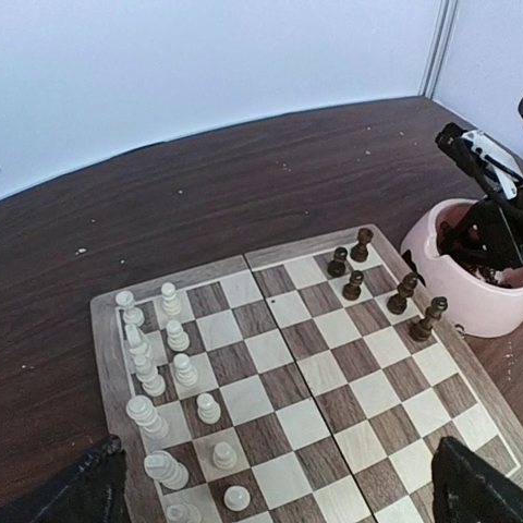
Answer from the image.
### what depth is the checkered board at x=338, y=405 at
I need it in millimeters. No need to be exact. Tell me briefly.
Around 243 mm.

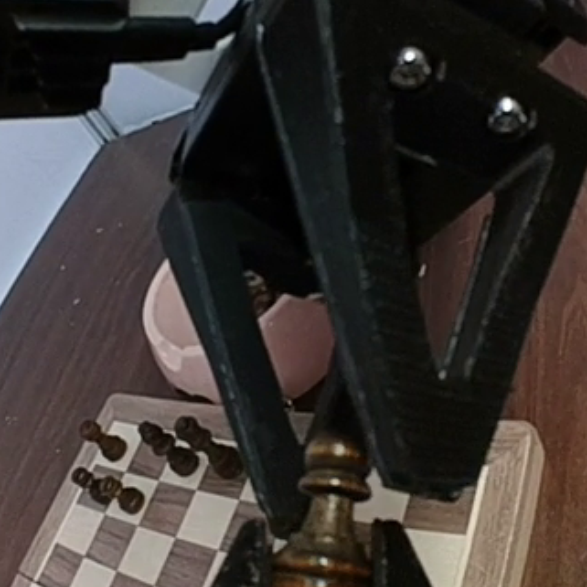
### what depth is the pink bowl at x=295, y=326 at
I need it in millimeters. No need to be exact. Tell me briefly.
Around 348 mm.

